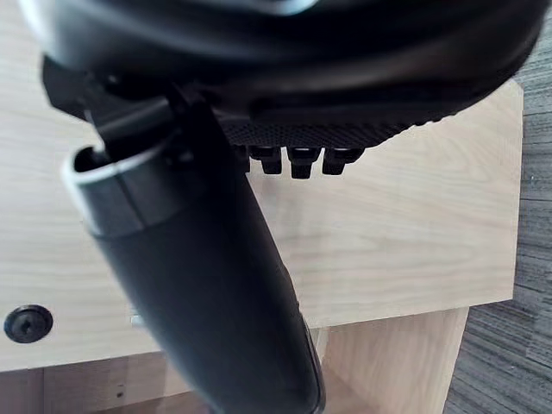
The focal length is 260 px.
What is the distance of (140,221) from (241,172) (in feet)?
0.075

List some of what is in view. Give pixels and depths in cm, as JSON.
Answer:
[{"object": "door panel", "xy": [414, 224], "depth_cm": 32.8}]

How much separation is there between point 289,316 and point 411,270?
326mm

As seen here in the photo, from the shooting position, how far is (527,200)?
1.850 feet

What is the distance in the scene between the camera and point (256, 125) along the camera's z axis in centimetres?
6.1

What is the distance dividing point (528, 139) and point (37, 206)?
2.712ft

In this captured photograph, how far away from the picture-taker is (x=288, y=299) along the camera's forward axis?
65 mm

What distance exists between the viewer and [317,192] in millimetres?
278

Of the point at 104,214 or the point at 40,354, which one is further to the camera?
the point at 40,354

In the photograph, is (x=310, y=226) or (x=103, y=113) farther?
(x=310, y=226)

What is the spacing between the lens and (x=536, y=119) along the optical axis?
1.841 ft

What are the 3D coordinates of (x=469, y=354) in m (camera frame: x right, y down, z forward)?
(0.456, 0.350, 0.622)

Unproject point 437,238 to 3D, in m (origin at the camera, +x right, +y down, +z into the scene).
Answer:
(0.211, 0.039, 0.350)

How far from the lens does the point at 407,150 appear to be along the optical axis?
12.36 inches

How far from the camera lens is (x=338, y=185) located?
0.292 m

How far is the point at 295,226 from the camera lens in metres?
0.262

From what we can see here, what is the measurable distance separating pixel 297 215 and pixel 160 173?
246 mm

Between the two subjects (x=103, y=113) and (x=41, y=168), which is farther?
(x=41, y=168)
